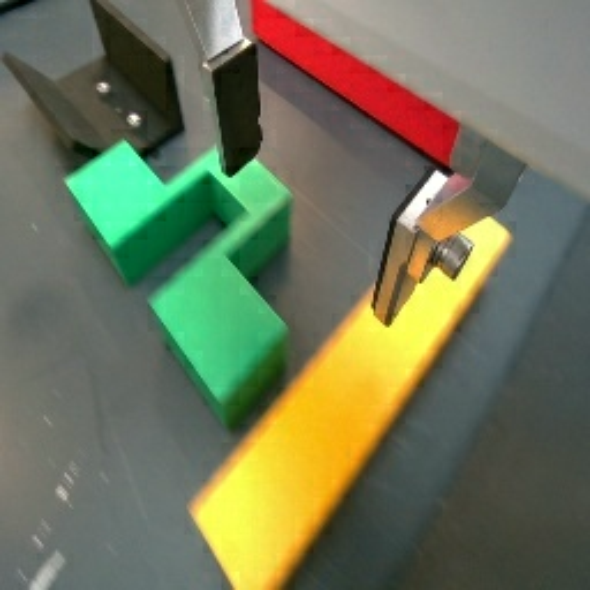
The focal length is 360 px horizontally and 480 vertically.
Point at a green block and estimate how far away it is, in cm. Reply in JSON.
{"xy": [227, 337], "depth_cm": 18.3}
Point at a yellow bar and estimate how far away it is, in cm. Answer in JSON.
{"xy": [261, 512], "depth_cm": 14.2}
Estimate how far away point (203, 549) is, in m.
0.17
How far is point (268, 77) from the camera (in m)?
0.34
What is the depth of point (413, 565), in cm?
15.8
